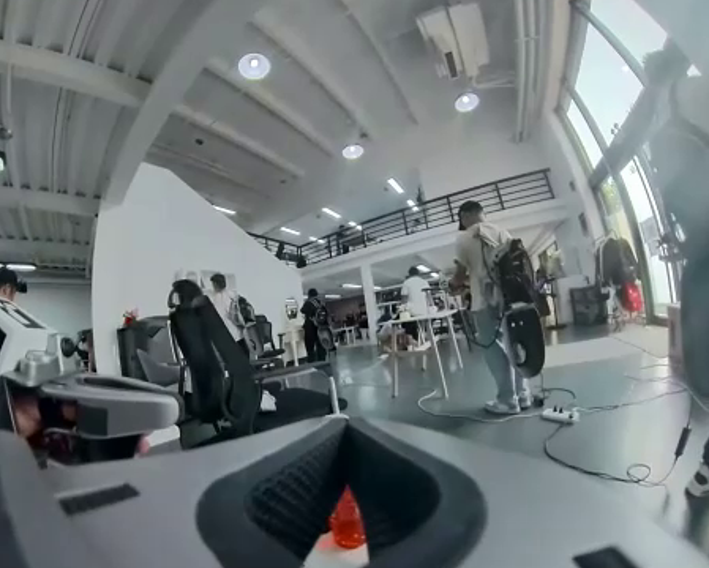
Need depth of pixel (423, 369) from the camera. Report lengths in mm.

It's 3040 mm away.

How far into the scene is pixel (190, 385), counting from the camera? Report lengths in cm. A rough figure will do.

I'd say 116 cm.

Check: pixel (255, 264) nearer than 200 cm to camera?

no

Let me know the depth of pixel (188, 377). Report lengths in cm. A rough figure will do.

It's 118 cm away.

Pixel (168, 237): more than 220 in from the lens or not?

no

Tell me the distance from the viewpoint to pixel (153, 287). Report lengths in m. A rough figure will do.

Depth: 2.55 m.

